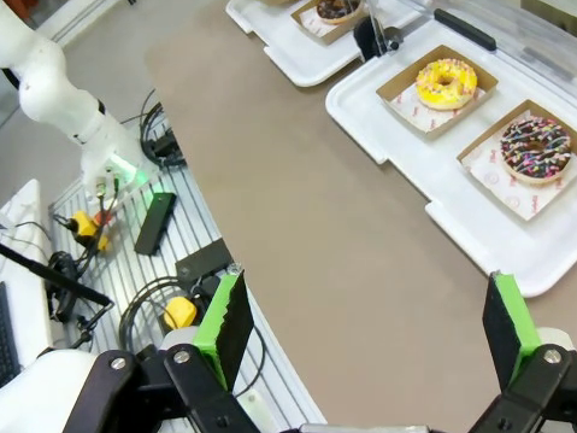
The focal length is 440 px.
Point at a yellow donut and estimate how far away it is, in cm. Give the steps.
Pixel: (447, 83)
Opposite edges: (416, 85), (476, 85)
Apparent size = 476 − 416 = 60 px
Real size ≈ 9.1 cm
Distance = focal length × real size / apparent size = 440 × 9.1 / 60 = 66.7 cm
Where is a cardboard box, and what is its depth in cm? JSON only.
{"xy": [428, 122], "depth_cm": 62.7}
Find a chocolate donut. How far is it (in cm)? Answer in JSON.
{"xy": [535, 144], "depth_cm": 52.2}
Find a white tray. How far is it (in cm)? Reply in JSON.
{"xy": [537, 250], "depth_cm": 47.7}
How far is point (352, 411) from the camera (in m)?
0.449
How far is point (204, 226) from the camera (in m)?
0.860
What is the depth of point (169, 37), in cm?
106.8
